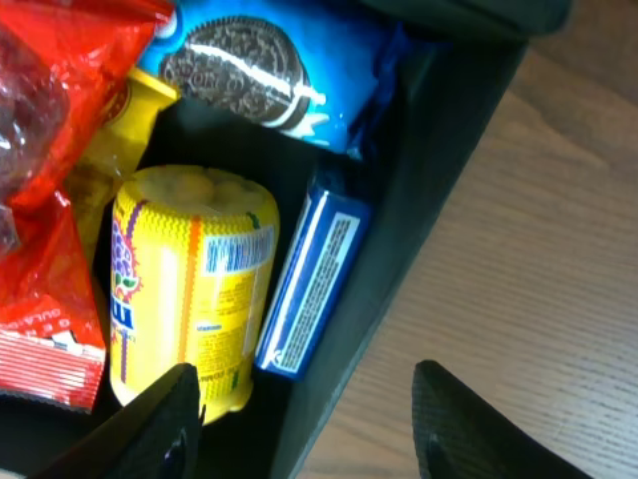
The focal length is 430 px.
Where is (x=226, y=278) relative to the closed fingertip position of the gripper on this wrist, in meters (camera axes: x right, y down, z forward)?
(-0.025, -0.022, 0.041)

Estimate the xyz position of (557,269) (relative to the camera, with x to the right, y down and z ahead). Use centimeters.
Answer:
(10.2, 1.3, 18.9)

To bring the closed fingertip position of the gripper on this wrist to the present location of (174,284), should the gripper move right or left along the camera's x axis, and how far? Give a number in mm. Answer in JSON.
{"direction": "left", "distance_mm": 41}

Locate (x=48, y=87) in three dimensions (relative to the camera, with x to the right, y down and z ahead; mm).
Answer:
(-67, -38, 103)

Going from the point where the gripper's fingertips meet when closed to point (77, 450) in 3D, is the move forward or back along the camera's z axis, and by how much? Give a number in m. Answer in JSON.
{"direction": "back", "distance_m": 0.037}

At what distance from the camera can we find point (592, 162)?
0.169 metres

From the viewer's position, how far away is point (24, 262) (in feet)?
0.416

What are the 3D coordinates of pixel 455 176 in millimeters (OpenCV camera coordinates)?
(29, -13, 92)

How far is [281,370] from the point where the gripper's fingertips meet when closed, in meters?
0.071

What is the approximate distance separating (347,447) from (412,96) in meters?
0.190

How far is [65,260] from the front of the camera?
0.137m

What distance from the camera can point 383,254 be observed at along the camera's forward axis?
0.396 feet

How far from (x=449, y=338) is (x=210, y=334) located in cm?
11.8

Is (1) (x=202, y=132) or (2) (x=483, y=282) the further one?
(2) (x=483, y=282)

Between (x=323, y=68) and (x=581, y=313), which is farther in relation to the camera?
(x=581, y=313)

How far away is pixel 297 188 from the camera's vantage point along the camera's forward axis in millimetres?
176

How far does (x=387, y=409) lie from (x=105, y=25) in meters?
0.209

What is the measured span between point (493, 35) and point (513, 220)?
107 mm

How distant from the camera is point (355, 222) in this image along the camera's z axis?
138 millimetres

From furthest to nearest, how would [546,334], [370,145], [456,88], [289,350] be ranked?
[546,334]
[289,350]
[370,145]
[456,88]

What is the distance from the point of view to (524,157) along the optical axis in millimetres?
169

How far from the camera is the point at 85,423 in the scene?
0.537 feet

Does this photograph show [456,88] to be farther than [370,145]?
No

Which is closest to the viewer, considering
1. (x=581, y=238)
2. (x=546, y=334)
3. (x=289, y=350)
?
(x=289, y=350)

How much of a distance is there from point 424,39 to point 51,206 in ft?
0.404

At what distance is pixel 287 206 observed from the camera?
0.584 ft

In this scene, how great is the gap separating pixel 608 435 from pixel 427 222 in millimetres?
208
